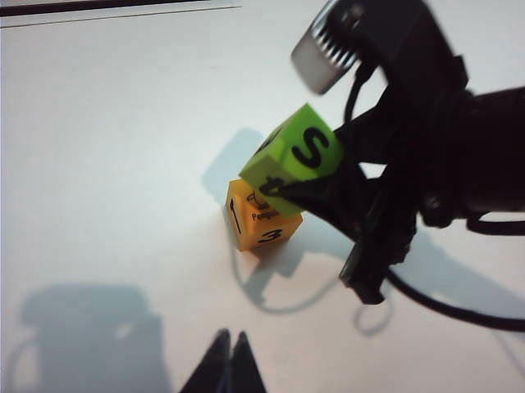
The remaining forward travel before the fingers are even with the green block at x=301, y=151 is 17 cm.
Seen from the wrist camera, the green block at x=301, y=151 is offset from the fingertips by 3 cm right.
